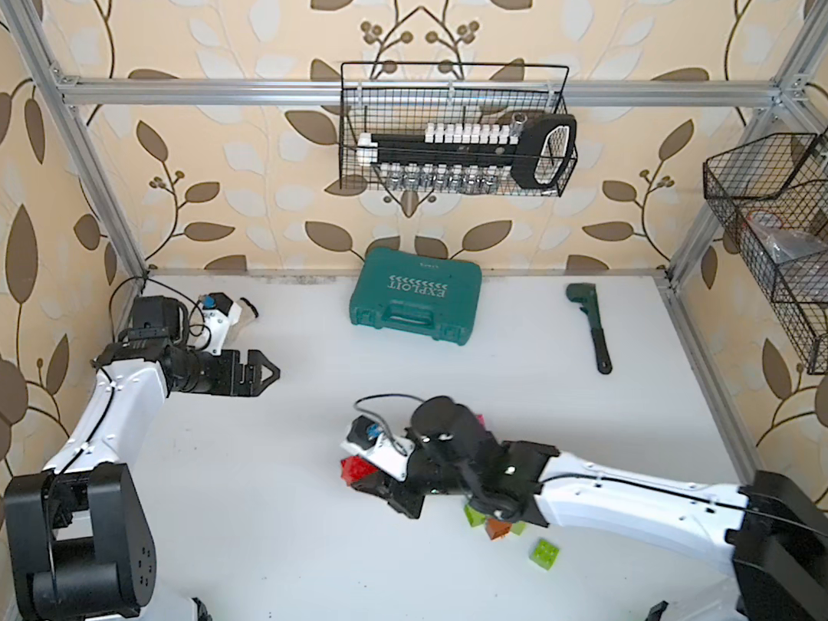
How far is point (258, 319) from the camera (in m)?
1.152
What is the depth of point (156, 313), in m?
0.709
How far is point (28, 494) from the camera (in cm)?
44.5
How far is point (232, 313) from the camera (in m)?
0.824
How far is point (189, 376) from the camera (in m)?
0.746
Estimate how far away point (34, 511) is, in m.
0.444
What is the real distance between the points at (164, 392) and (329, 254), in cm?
65.0
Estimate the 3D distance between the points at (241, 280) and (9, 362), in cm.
48.6
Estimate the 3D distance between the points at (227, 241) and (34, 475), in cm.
80.6
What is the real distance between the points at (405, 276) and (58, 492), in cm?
79.8
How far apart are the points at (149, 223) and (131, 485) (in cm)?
82.9
